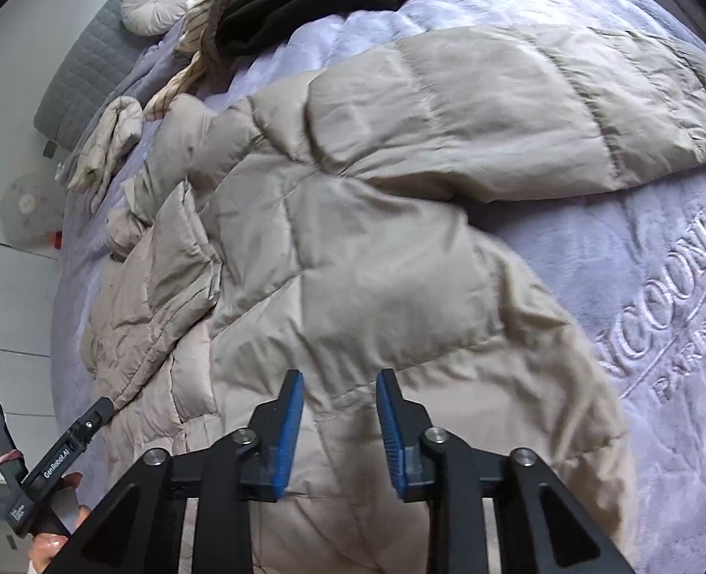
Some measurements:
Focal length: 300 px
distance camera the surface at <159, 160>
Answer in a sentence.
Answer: The surface at <159, 160> appears at a camera distance of 22.6 centimeters.
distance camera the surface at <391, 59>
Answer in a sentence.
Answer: The surface at <391, 59> appears at a camera distance of 16.2 centimeters.
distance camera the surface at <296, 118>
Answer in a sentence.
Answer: The surface at <296, 118> appears at a camera distance of 18.3 centimeters.
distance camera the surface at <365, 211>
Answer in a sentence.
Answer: The surface at <365, 211> appears at a camera distance of 14.8 centimeters.
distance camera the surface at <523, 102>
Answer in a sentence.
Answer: The surface at <523, 102> appears at a camera distance of 12.1 centimeters.
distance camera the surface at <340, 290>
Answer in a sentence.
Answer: The surface at <340, 290> appears at a camera distance of 14.7 centimeters.
